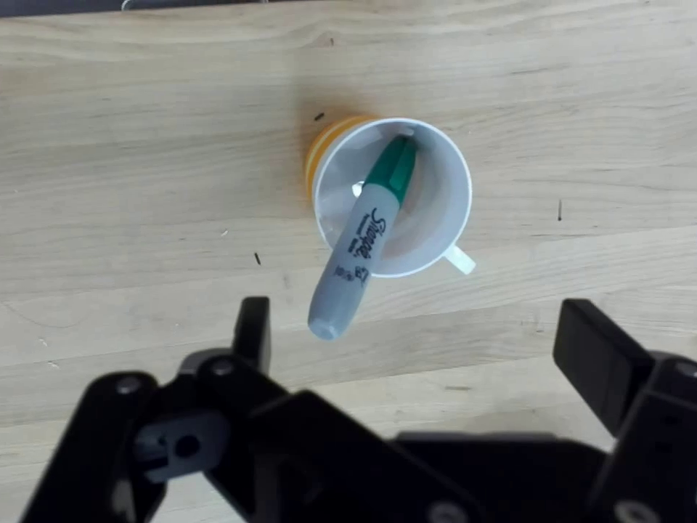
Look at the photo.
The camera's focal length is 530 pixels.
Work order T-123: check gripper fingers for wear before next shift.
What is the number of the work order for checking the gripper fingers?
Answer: T-123
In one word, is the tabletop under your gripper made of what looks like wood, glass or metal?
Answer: Wood
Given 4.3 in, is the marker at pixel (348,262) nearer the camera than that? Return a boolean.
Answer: false
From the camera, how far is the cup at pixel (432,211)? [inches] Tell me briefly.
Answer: Estimated at 10.8 in.
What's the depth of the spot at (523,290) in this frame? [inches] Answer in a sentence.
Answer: It's 14.4 in away.
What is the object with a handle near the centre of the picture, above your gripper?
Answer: It is a cup with a white inside and a yellow-orange outside.
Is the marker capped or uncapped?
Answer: It is capped.
